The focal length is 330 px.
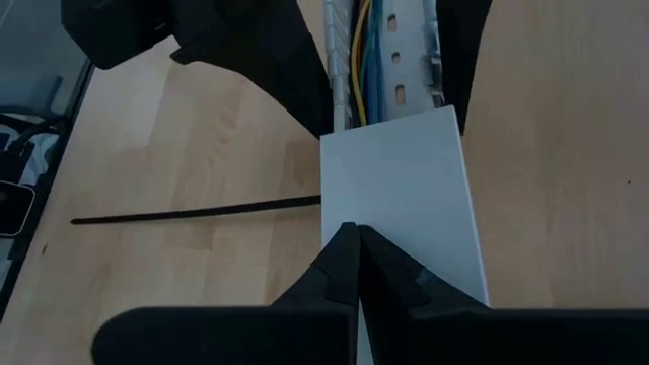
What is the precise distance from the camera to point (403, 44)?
0.121 m

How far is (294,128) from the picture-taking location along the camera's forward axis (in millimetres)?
191

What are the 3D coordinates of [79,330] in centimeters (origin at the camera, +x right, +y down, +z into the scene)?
(-17.2, 10.0, 22.4)

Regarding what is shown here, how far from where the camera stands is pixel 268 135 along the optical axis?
19.8 cm

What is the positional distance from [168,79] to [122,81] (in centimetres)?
6.1

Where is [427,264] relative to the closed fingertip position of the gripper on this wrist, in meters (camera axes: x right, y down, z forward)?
(0.018, 0.005, -0.014)

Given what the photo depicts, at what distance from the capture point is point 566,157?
0.132 m

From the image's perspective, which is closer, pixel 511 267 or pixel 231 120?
pixel 511 267

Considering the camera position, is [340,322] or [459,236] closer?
[340,322]

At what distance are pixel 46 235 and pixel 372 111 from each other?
0.976 feet

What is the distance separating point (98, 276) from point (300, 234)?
0.164 metres

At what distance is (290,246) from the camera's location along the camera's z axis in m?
0.171

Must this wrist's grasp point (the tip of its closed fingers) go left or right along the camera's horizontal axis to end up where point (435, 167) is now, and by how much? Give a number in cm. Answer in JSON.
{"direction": "right", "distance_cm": 2.2}

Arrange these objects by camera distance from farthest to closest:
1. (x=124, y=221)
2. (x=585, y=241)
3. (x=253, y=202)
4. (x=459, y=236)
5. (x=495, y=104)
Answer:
(x=124, y=221) > (x=253, y=202) > (x=495, y=104) > (x=585, y=241) > (x=459, y=236)

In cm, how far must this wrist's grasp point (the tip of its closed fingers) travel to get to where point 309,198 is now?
6.9

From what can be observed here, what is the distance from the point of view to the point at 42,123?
288 mm

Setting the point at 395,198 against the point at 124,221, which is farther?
the point at 124,221

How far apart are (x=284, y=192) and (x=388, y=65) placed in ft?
0.298

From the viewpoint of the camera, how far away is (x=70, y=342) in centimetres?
22.4

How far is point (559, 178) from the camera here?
0.131 metres

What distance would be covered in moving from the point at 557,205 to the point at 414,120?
72mm

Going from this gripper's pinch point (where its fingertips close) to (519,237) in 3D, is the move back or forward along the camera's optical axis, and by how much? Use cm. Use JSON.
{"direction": "forward", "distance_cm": 2.3}

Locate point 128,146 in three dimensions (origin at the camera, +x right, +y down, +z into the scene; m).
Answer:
(-0.157, -0.029, 0.254)

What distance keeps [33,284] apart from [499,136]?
344mm

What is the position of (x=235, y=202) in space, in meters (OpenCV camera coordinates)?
(-0.056, 0.011, 0.195)

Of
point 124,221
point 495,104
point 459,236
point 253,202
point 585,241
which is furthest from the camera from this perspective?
point 124,221

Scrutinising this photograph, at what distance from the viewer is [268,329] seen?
0.117 feet
